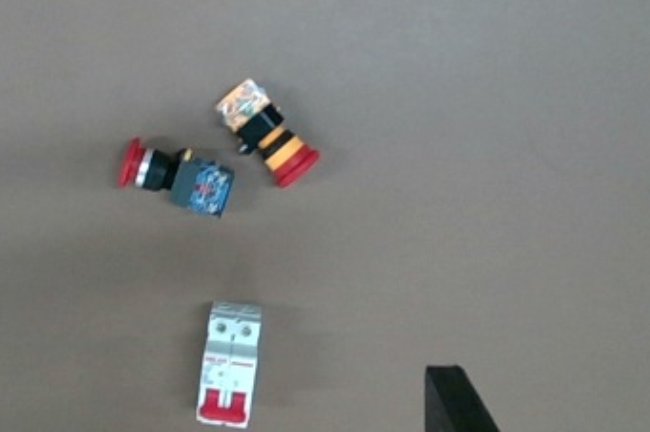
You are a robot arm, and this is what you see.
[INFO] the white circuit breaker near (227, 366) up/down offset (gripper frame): Down by 15 cm.
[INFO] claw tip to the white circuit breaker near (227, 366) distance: 34 cm.
